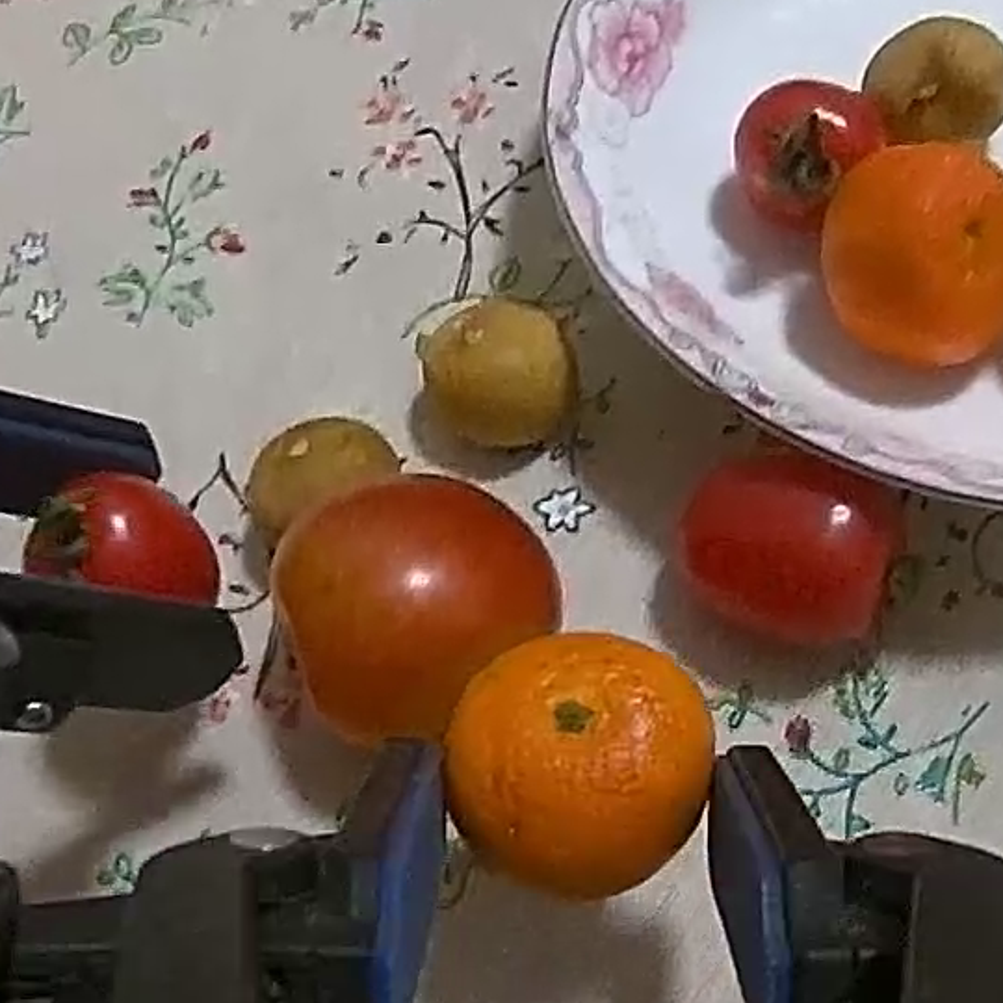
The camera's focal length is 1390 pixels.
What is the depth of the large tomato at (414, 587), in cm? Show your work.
Physical size ~ 3.9 cm
Endpoints: (305, 691), (502, 504)
Size in pixels = sqrt((502 - 305)**2 + (691 - 504)**2) = 272 px
Depth = focal length * physical size / size in pixels = 1390 * 3.9 / 272 = 19.9 cm
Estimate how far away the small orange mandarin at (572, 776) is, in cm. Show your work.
Physical size ~ 2.8 cm
Endpoints: (536, 886), (619, 637)
Size in pixels = sqrt((619 - 536)**2 + (886 - 637)**2) = 262 px
Depth = focal length * physical size / size in pixels = 1390 * 2.8 / 262 = 14.9 cm
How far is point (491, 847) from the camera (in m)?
0.142
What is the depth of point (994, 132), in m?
0.257
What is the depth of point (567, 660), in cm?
14.7
